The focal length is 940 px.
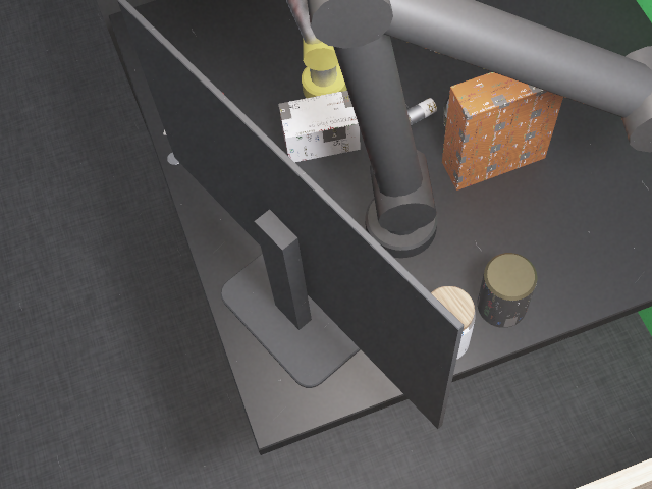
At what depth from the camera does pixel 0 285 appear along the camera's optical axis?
222.0 centimetres

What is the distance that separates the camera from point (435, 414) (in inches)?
46.91

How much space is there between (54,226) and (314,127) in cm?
104.1

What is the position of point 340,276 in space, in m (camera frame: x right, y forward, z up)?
(0.018, 1.129, -0.039)

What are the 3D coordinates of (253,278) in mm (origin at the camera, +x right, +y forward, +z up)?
(-112, 1441, -52)

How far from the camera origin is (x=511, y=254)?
52.26 inches

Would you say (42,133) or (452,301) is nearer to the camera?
(452,301)

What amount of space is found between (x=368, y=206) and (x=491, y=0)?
48.9 cm

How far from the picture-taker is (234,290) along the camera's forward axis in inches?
56.43

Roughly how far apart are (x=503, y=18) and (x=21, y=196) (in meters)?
1.630

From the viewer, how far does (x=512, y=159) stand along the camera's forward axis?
4.866ft

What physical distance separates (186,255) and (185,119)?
3.362 ft

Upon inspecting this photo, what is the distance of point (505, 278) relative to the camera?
4.301 ft

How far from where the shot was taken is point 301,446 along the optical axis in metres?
2.011

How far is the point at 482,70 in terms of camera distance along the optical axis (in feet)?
5.273

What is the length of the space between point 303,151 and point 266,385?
0.389 m

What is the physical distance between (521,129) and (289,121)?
1.180ft

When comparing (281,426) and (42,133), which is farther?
(42,133)

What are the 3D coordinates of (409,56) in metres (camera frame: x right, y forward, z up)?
(0.144, 1.629, 0.326)

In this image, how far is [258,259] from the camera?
145.6 centimetres
